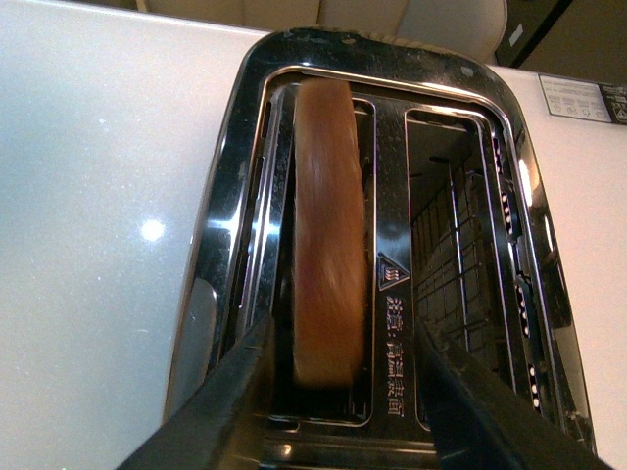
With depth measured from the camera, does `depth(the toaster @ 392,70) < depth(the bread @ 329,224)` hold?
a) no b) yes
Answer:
a)
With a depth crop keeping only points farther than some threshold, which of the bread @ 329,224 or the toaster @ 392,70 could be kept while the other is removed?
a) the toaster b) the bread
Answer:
a)
